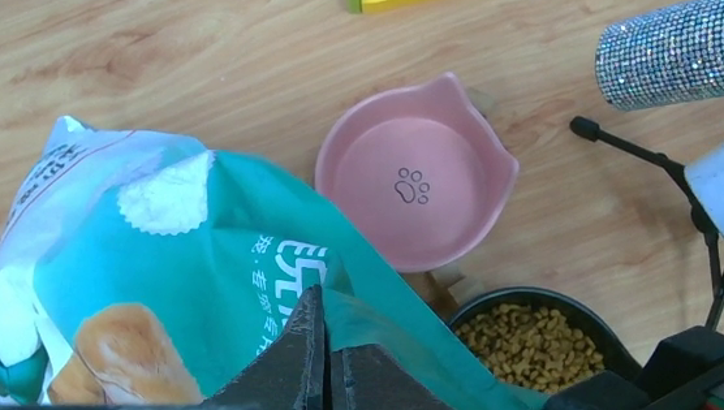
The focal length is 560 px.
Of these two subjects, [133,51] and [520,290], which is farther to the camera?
[133,51]

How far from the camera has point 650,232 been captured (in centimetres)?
41.1

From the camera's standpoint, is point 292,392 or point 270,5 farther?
point 270,5

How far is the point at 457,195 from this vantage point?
0.40 meters

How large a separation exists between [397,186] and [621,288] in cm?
17.4

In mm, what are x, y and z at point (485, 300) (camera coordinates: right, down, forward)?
(77, 60, 355)

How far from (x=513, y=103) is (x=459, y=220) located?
0.364 feet

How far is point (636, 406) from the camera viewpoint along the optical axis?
4.36 inches

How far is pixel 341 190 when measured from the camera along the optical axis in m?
0.41

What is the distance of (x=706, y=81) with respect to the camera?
21.5cm

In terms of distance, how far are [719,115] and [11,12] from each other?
587mm

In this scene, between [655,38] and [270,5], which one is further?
[270,5]

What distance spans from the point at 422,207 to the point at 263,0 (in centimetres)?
22.6

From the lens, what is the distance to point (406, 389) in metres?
0.08

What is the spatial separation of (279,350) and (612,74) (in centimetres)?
20.1

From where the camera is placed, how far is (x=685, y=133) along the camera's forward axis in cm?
42.7

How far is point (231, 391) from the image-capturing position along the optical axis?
8.2 cm

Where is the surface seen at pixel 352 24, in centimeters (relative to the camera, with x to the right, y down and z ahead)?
(-0.9, -14.6, 46.6)

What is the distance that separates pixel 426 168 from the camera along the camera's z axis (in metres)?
0.41

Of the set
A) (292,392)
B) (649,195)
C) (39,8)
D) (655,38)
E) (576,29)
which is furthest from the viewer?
(39,8)

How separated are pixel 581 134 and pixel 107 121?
0.37m

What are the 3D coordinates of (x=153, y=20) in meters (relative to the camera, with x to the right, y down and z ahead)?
(-0.179, -0.157, 0.479)

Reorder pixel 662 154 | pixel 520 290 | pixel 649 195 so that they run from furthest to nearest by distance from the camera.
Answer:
pixel 649 195, pixel 662 154, pixel 520 290
